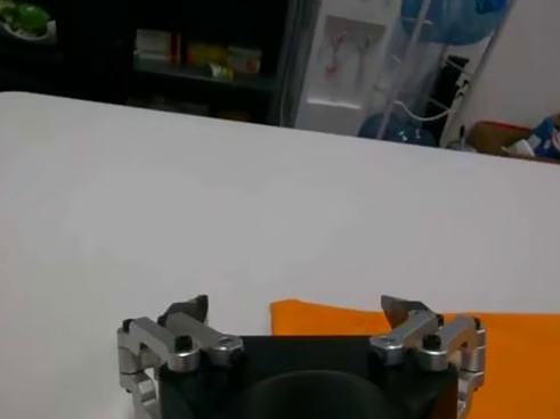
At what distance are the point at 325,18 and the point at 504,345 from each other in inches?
52.17

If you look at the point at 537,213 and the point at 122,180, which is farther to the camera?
the point at 537,213

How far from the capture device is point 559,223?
40.1 cm

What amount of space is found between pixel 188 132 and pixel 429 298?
0.290m

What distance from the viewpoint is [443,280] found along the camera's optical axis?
29.3 cm

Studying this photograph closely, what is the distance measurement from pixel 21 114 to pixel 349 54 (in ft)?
4.218

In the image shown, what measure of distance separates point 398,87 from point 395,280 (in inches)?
70.30

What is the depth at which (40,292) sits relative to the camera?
0.715 feet

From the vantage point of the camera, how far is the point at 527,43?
73.54 inches

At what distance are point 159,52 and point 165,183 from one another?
1442 millimetres

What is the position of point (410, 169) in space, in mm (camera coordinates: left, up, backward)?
(-152, 47, -439)

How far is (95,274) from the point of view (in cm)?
23.5

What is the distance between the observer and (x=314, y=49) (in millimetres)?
1396

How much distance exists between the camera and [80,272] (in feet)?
0.769

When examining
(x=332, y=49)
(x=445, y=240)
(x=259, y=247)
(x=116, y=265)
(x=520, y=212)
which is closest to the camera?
(x=116, y=265)

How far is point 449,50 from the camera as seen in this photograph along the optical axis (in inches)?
70.55

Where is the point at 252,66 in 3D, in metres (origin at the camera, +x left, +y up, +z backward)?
(0.119, 0.621, -1.628)

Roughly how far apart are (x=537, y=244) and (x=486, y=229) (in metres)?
0.051

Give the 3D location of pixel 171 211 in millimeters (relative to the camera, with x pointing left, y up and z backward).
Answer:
(87, -1, -299)

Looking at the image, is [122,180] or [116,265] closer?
[116,265]

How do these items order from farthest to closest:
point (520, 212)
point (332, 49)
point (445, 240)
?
point (332, 49)
point (520, 212)
point (445, 240)

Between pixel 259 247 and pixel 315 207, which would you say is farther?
pixel 315 207

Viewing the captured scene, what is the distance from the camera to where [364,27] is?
1371 millimetres
